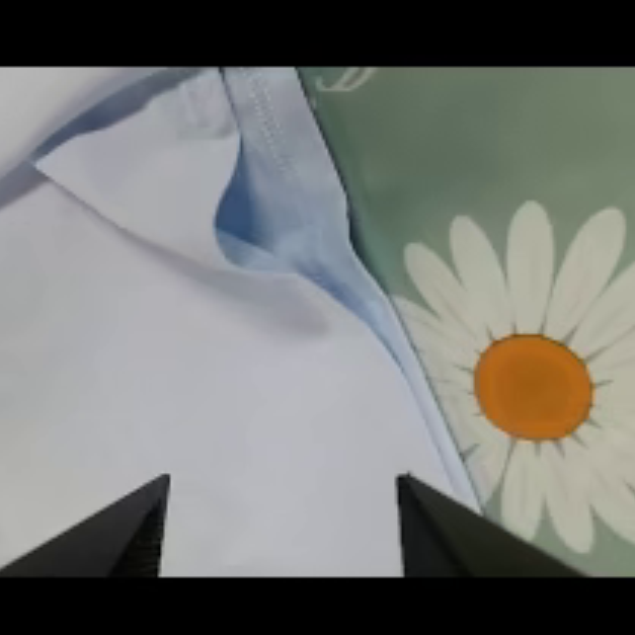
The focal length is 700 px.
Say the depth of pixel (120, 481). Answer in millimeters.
About 344 millimeters.
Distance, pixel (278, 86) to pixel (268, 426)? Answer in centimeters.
Somewhere around 13.5 centimeters.
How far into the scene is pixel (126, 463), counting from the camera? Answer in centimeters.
Roughly 33.9 centimeters.
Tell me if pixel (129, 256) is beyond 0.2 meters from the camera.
Yes
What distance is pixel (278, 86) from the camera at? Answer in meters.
Its depth is about 0.246 meters.
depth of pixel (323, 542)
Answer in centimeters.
It's about 29.7 centimeters away.
